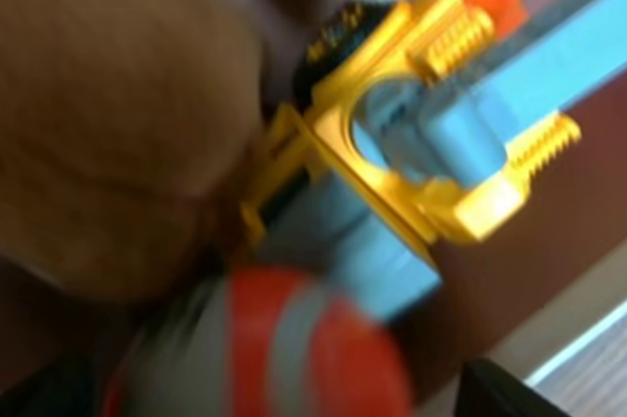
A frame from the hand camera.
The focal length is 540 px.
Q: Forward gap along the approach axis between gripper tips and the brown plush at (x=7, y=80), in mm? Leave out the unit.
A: 21
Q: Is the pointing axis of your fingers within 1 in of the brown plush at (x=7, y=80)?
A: No
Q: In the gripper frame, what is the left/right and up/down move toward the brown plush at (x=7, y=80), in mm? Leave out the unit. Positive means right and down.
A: (-46, -47)
